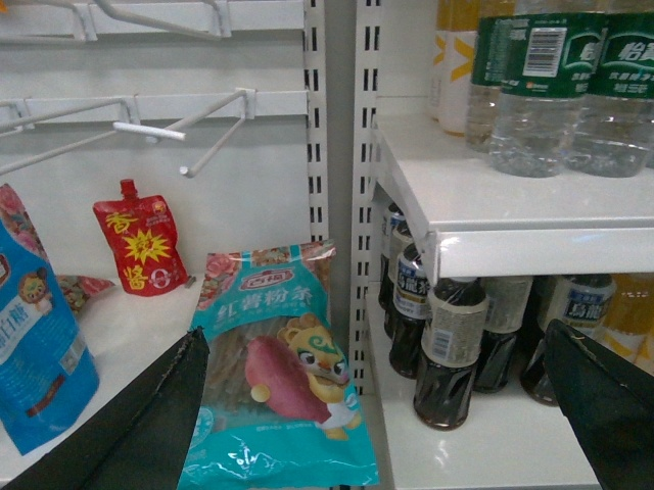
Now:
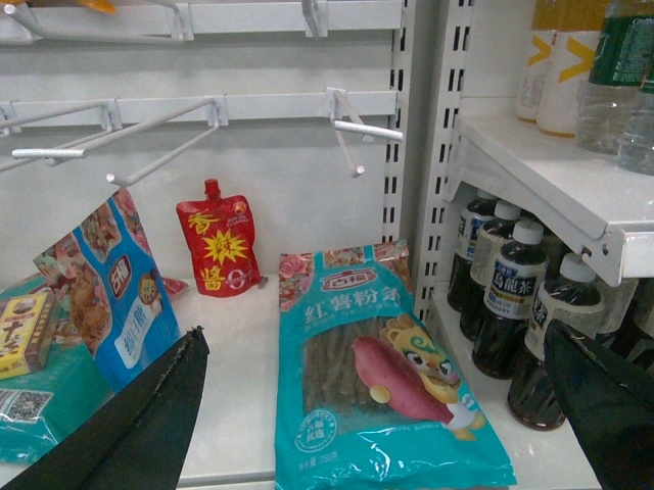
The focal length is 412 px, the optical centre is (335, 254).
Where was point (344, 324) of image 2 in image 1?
[249, 323]
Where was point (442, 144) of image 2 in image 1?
[363, 144]
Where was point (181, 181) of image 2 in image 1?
[103, 181]
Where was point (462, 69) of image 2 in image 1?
[375, 69]
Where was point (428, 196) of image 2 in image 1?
[353, 196]
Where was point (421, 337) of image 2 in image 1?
[321, 336]
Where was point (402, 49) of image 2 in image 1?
[314, 49]
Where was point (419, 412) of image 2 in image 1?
[295, 412]
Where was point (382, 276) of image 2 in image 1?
[299, 275]
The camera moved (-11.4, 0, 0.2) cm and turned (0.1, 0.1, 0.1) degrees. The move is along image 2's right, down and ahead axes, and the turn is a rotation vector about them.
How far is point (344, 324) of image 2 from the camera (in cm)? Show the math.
In image 1: (249, 323)
Lens distortion: small
With the camera's turn undone = (249, 323) rotated by (-0.1, -0.1, -0.1) degrees = (248, 324)
Parallax in x = 248 - 344 = -96 px
Pixels from centre = 248 - 335 = -87 px
Depth = (focal length * move right - pixels from centre * move ahead) / parallax = (412 * (-11.4) - (-87) * 0.2) / (-96) = (-4696.8 - (-17.4)) / (-96) = -4679.4 / (-96) = 48.7 cm
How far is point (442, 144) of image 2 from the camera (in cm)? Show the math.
In image 1: (363, 144)
Lens distortion: small
With the camera's turn undone = (363, 144) rotated by (-0.1, -0.1, -0.1) degrees = (362, 145)
Parallax in x = 362 - 442 = -80 px
Pixels from centre = 362 - 335 = 27 px
Depth = (focal length * move right - pixels from centre * move ahead) / parallax = (412 * (-11.4) - 27 * 0.2) / (-80) = (-4696.8 - 5.4) / (-80) = -4702.2 / (-80) = 58.8 cm
